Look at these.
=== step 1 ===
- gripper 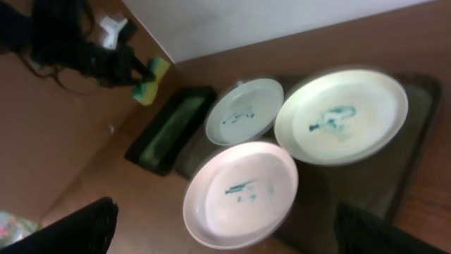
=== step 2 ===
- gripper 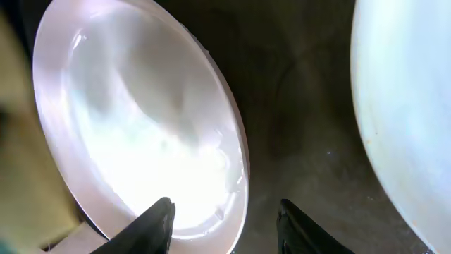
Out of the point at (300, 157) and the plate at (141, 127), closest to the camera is the point at (300, 157).
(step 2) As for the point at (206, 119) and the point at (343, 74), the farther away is the point at (206, 119).
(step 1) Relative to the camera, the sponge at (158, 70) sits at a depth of 0.473 m.
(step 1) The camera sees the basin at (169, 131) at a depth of 0.612 m.
